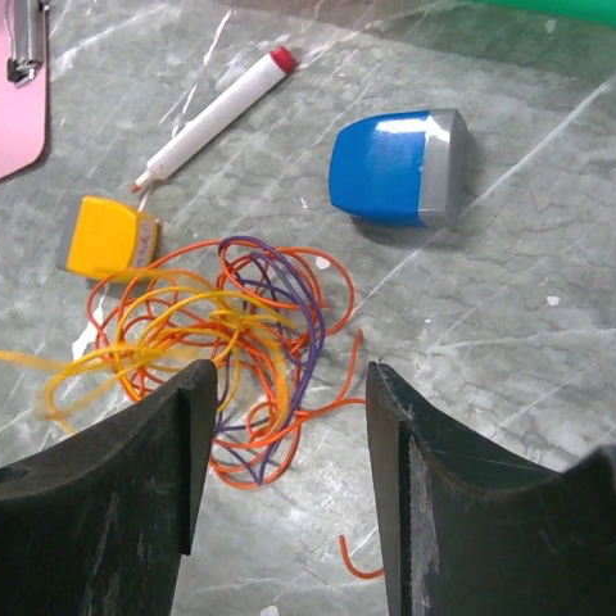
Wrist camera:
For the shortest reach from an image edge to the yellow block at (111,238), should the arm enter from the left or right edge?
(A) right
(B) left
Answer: B
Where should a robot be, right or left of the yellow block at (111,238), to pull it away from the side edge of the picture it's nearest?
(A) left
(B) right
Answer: B
